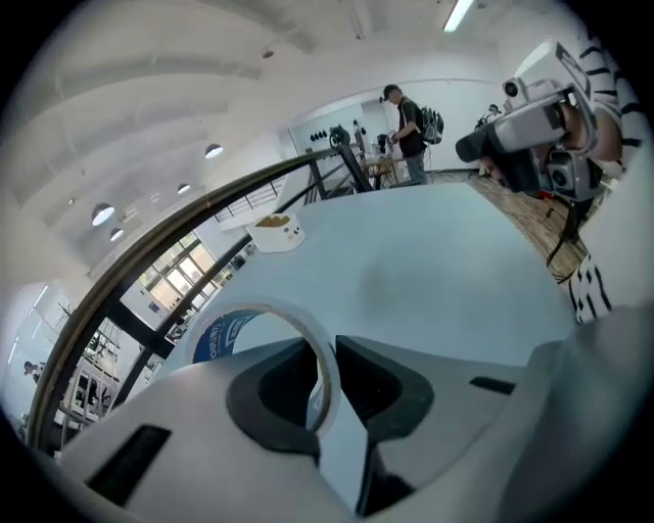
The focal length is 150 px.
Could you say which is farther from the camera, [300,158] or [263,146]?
[263,146]

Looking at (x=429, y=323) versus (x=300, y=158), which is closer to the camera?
(x=429, y=323)

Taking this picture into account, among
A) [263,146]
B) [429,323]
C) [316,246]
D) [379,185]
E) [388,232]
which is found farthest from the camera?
[263,146]

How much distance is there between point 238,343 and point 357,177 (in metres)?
1.265

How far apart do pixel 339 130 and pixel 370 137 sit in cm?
422.6

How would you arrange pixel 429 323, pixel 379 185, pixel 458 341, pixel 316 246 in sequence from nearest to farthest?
pixel 458 341 < pixel 429 323 < pixel 316 246 < pixel 379 185

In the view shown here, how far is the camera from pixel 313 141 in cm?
408.9

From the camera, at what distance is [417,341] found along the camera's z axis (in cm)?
17.0

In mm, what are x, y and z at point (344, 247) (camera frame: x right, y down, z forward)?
(47, -36, 391)

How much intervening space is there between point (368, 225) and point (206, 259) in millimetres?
7559

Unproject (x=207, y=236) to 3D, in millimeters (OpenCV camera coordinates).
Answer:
(-5025, -1075, 5589)

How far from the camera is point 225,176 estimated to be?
459.0 centimetres

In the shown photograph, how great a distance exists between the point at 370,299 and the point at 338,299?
0.056 metres

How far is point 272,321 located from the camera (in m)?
0.276

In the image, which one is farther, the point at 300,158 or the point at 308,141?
the point at 308,141

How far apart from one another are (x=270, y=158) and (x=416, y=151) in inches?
168.58

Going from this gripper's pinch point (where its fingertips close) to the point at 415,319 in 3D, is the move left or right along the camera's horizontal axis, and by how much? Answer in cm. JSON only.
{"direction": "right", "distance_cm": 11.8}

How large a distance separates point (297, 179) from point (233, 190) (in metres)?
3.235

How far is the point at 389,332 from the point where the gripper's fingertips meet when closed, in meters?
0.124

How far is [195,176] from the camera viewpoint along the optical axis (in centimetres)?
445.0

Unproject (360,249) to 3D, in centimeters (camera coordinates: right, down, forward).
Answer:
(8.1, -2.9, 36.4)

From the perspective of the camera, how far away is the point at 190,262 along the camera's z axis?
16.883 feet

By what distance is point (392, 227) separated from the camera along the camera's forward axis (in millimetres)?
396

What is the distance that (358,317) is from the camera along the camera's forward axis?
0.230 m

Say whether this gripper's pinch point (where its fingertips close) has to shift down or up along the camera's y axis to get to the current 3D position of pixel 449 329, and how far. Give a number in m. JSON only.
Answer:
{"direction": "down", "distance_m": 0.037}

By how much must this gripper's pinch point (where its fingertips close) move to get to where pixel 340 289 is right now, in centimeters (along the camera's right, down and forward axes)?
(1.9, -0.1, 17.6)

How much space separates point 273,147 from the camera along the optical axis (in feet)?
12.642
